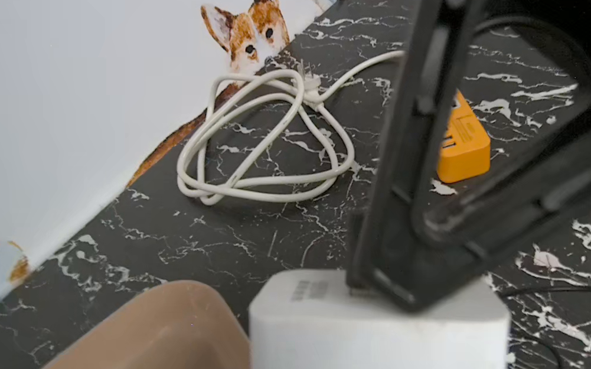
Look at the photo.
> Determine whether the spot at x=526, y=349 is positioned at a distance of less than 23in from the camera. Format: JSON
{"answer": true}
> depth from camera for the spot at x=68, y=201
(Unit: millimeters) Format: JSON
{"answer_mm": 513}
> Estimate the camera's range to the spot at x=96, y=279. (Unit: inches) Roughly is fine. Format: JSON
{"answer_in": 17}
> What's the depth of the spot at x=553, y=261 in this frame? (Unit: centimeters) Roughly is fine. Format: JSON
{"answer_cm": 27}
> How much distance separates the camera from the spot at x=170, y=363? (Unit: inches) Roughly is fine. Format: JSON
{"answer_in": 11}
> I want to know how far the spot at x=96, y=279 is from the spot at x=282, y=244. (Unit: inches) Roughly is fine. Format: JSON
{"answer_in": 7}
